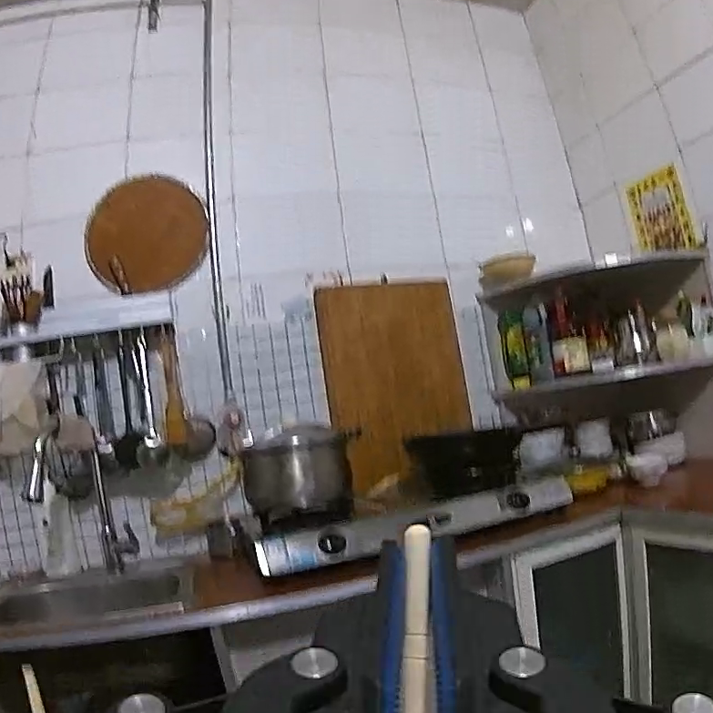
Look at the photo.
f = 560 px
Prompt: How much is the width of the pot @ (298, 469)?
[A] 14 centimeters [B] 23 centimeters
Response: B

